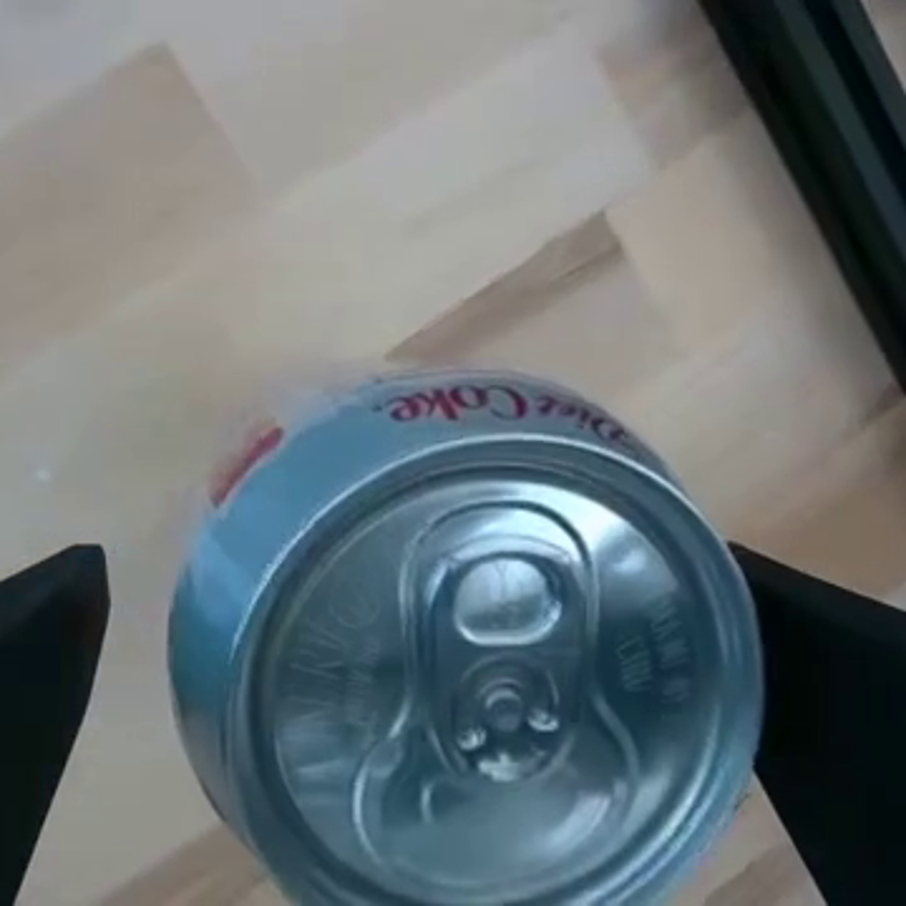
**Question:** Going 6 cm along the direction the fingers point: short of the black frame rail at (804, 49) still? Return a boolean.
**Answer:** True

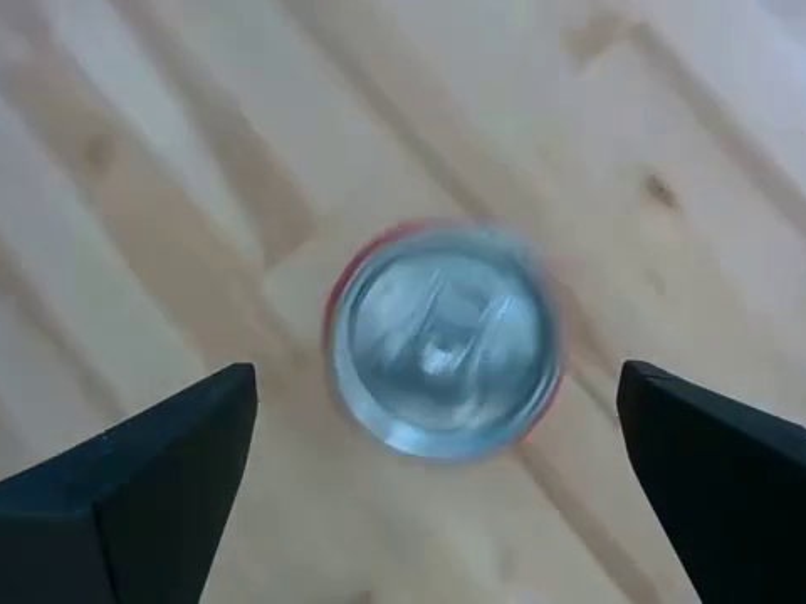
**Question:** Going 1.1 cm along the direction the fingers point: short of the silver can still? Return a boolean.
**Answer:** True

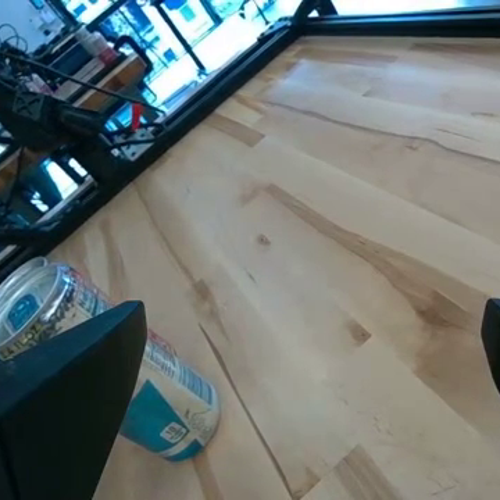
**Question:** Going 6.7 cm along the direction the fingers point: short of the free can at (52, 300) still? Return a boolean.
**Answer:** True

